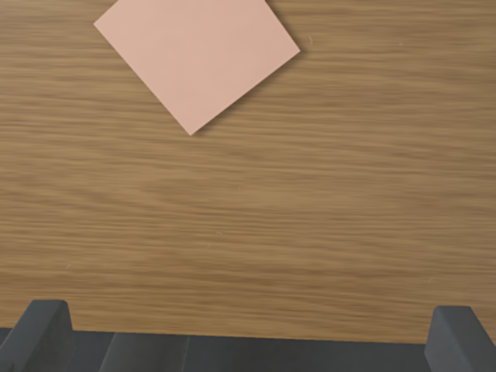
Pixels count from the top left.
The along-axis distance from the fingertips to the tile near (198, 50) works out to 27.2 cm.
Taken left-right from the claw, the tile near (198, 50) is located 4.0 cm to the left.
For the fingers to line up with the spot at pixel (7, 220), the hand should shift 21.5 cm to the left.
To line up on the tile near (198, 50), the camera view shows the gripper should go up.
In this image, the spot at pixel (356, 136) sits on the gripper's right.
The side offset from the fingertips to the spot at pixel (267, 258) works out to 1.4 cm to the right.
The approach-axis offset between the TCP and the spot at pixel (356, 136) is 27.6 cm.
